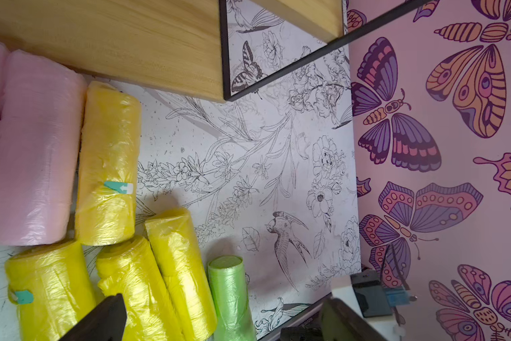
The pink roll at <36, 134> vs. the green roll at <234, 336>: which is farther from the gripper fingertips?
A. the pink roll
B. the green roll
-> B. the green roll
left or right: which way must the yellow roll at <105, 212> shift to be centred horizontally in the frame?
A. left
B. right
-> B. right
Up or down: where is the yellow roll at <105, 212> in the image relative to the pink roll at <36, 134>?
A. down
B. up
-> A. down
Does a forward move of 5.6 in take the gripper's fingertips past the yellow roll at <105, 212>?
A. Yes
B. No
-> A. Yes
